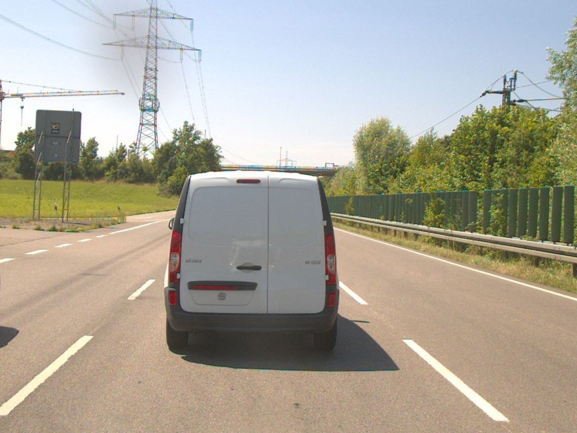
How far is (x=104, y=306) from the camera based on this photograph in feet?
34.0

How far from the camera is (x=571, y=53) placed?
2077 cm

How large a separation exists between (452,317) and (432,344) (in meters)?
2.19

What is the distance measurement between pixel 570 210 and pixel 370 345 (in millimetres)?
9841

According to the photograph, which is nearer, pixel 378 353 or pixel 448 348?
pixel 378 353

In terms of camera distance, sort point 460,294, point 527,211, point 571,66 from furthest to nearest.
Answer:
point 571,66 → point 527,211 → point 460,294

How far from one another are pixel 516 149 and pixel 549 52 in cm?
555

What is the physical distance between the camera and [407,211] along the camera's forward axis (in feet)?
103

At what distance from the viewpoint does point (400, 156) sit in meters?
51.8

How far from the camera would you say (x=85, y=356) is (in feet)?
23.2

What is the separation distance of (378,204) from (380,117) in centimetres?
1709

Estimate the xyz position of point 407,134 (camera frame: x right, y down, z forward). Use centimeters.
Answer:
(872, -570, 5439)

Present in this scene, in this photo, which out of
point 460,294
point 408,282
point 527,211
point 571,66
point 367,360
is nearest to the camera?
point 367,360

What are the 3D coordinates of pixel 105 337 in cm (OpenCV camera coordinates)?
(-202, 127, 813)

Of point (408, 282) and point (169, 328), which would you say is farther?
point (408, 282)

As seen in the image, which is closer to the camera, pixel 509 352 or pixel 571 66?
pixel 509 352

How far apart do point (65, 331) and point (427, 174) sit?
31494mm

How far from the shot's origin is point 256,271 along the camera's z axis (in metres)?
7.05

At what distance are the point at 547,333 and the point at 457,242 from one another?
1531 centimetres

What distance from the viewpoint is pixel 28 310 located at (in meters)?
9.73

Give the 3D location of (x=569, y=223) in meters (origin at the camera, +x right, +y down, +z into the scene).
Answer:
(6.05, 0.14, 16.10)

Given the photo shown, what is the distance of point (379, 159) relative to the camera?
170 ft

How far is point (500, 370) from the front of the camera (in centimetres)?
693
